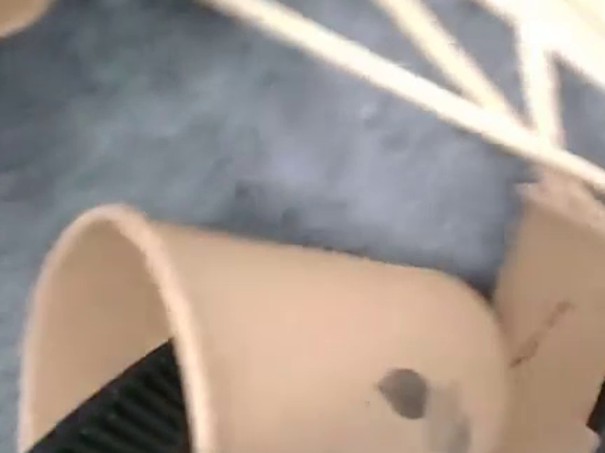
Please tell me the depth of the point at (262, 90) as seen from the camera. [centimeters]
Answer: 17.3 centimeters
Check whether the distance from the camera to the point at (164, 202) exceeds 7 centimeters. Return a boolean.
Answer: true
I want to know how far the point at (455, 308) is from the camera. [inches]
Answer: 6.4 inches
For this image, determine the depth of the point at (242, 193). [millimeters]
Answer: 177 millimeters
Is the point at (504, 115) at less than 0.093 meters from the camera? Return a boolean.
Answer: false
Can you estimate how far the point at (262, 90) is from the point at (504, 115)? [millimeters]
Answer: 71 millimeters
